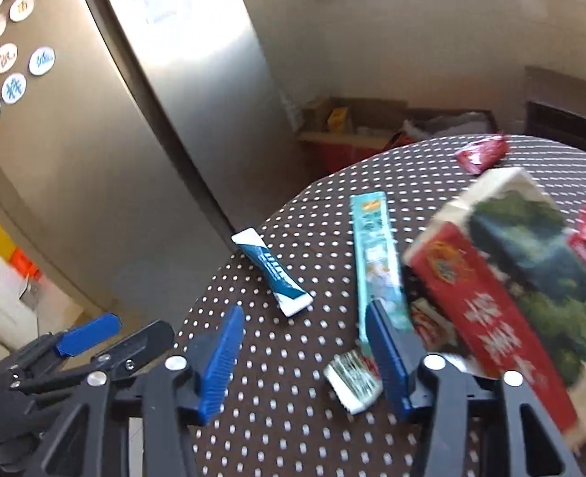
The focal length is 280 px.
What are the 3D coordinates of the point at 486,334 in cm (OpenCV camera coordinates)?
(9.6, 4.8, 10.9)

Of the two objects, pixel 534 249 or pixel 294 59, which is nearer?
pixel 534 249

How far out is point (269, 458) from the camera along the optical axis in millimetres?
125

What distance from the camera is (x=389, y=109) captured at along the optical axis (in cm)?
110.6

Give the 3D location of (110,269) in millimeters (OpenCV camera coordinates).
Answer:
(-547, 93, 707)

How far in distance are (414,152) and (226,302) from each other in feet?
0.79

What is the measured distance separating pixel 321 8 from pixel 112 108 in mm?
953

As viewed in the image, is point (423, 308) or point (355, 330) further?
point (355, 330)

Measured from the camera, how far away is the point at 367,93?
1.14m

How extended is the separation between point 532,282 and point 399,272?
8.7cm

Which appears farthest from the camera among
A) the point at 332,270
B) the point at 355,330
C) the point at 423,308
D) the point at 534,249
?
the point at 332,270

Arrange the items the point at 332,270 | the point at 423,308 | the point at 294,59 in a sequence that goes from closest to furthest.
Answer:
the point at 423,308, the point at 332,270, the point at 294,59

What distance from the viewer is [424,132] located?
0.86 m

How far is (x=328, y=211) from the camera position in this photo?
0.831 feet

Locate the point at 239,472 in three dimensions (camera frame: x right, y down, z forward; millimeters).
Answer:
(-33, 139, 121)

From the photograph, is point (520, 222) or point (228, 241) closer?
point (520, 222)

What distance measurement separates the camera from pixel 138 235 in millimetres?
751

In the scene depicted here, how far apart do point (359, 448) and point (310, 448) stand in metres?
0.03

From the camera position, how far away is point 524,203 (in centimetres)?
12.1

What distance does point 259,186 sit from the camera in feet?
3.43

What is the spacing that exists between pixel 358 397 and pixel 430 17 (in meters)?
1.14

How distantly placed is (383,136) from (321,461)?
1.19m

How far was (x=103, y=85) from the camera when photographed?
1.723ft
